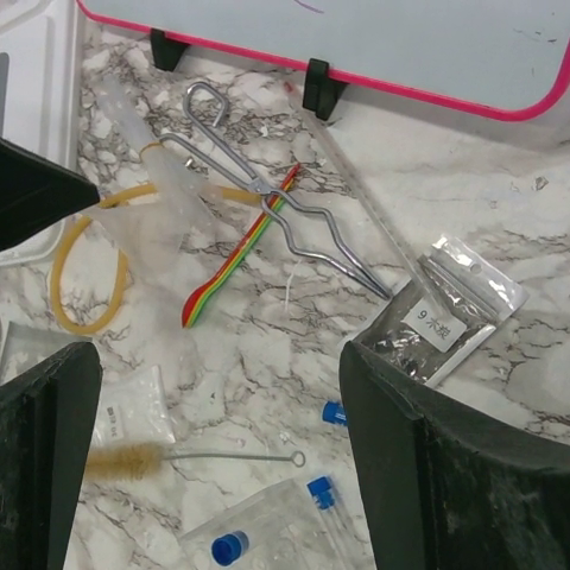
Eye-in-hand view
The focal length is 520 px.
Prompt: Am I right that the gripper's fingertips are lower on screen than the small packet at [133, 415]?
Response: no

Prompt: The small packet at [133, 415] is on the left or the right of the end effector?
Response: left

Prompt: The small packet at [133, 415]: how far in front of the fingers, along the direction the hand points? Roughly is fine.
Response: 4 inches

